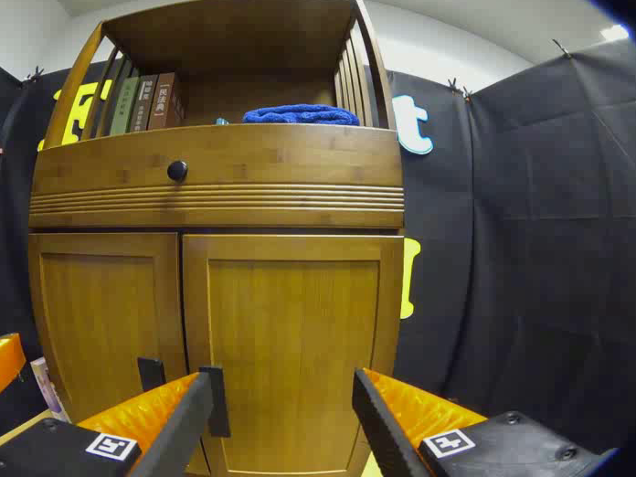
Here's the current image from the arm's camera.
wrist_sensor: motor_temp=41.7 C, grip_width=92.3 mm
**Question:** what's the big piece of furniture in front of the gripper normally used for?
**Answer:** Storing things

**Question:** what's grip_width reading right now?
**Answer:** 92.3 mm

**Question:** For this image, determine the depth of the point at (258,143). (in millimetres)
**Answer:** Looks like 345 mm.

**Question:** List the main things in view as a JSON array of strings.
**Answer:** ["wooden cabinet", "drawer", "dark knob", "books", "blue cloth", "black curtains", "yellow and blue letter shapes", "gripper fingers"]

**Question:** From the camera, how far is the round dark knob near (177,170)? (in millimetres)
**Answer:** Roughly 314 mm.

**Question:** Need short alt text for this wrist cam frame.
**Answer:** Gripper facing a wooden cabinet

